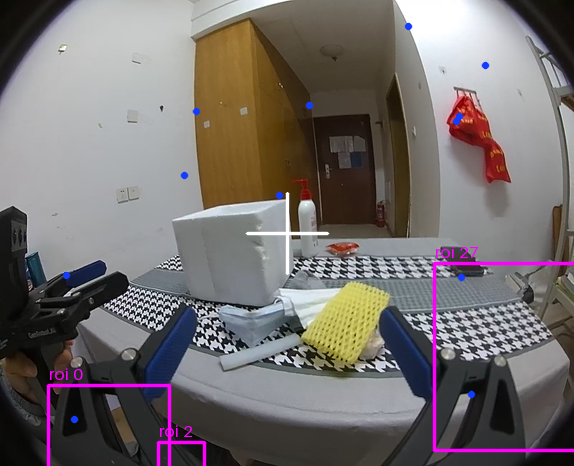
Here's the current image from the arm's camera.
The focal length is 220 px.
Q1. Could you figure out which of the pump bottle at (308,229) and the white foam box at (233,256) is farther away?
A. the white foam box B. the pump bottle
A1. B

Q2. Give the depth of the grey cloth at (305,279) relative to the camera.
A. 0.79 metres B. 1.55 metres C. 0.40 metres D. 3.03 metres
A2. C

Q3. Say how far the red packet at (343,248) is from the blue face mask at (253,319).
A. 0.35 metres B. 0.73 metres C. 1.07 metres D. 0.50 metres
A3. A

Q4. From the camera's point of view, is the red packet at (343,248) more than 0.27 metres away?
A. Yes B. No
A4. A

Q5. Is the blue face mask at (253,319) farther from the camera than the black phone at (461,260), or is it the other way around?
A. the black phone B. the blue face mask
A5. A

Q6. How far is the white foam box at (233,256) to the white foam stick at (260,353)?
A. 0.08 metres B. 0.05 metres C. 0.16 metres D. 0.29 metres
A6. C

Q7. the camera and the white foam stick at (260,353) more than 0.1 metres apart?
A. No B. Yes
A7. B

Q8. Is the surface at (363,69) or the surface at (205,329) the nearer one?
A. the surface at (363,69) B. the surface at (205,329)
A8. B

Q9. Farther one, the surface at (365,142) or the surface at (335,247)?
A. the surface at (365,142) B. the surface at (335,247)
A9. A

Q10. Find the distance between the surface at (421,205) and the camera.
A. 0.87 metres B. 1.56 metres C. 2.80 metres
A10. B

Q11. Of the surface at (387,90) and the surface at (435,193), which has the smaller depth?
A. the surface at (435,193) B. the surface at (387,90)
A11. A

